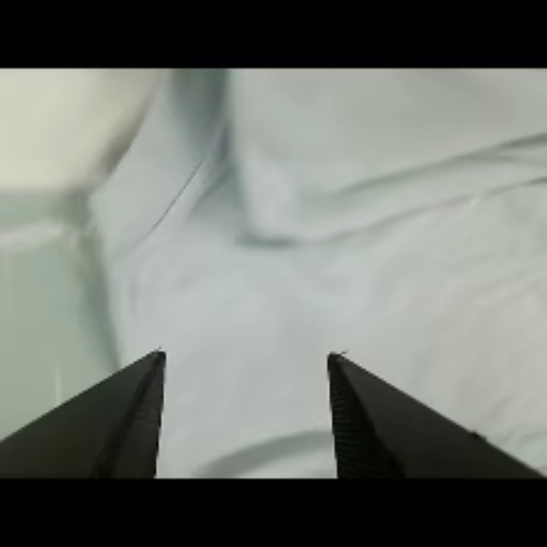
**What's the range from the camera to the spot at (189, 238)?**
Somewhere near 23.1cm.

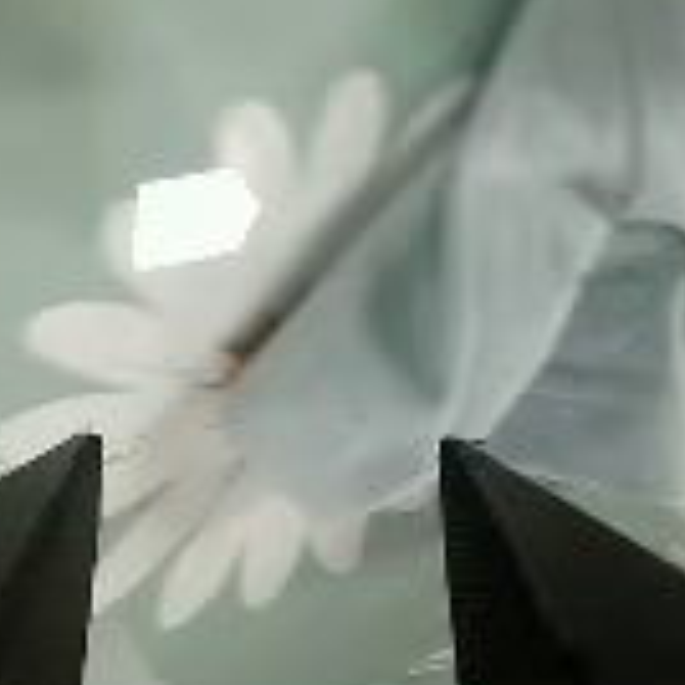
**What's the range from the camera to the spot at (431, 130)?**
Somewhere near 21.6cm.

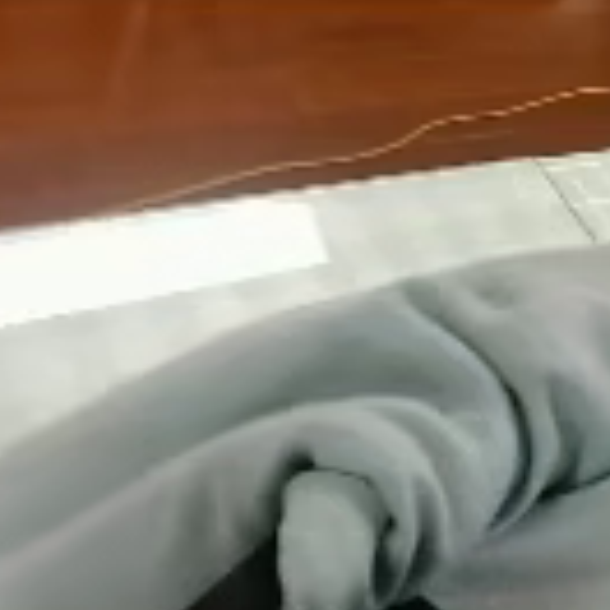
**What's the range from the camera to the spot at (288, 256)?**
Somewhere near 87.7cm.

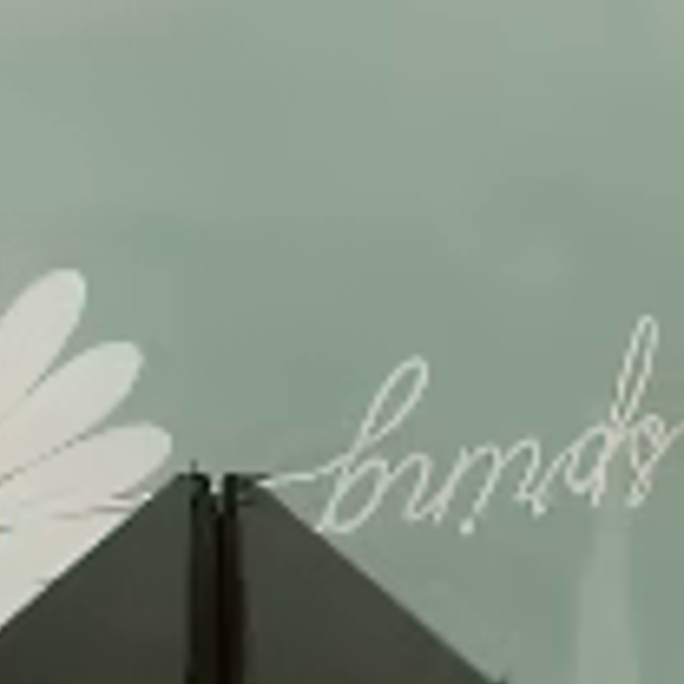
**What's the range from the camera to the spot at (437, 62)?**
Somewhere near 34.6cm.

